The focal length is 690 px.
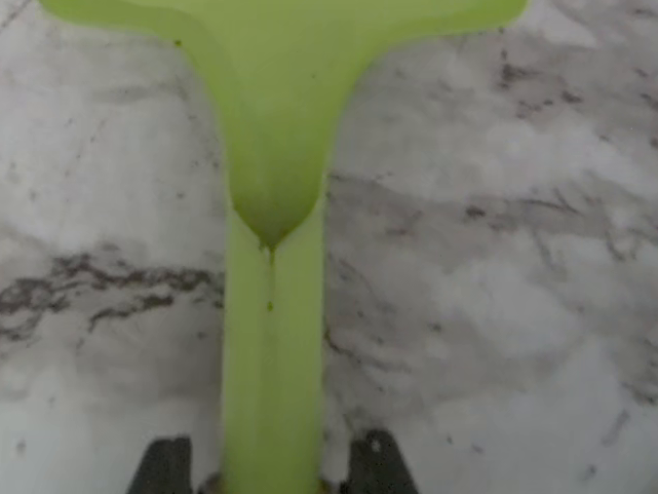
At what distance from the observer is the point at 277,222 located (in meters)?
0.084

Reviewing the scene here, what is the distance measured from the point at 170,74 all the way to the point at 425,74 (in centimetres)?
4.3

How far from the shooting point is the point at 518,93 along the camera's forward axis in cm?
12.1

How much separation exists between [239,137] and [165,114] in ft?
0.103

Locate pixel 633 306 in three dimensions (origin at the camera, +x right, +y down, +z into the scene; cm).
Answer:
(5.1, 0.8, 12.8)

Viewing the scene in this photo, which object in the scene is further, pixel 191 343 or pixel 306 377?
pixel 191 343

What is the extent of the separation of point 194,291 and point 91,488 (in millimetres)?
32

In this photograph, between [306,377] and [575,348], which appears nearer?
[306,377]

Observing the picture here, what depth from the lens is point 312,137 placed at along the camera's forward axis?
8.6 cm

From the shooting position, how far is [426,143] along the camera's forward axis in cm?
11.9

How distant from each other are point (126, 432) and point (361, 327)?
0.041 metres

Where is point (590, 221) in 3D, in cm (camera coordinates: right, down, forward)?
(4.4, -0.6, 12.5)

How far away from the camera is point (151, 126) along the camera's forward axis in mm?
111

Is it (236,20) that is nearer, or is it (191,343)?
(236,20)

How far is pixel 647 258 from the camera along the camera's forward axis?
5.01 inches

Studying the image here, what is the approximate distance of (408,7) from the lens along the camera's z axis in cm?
8.8

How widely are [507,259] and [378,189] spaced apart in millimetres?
25

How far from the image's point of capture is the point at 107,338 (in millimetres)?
113

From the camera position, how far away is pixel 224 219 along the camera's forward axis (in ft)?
0.375

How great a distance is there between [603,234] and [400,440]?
1.86 inches

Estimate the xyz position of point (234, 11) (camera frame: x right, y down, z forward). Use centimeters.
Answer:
(-1.2, -2.8, 8.3)
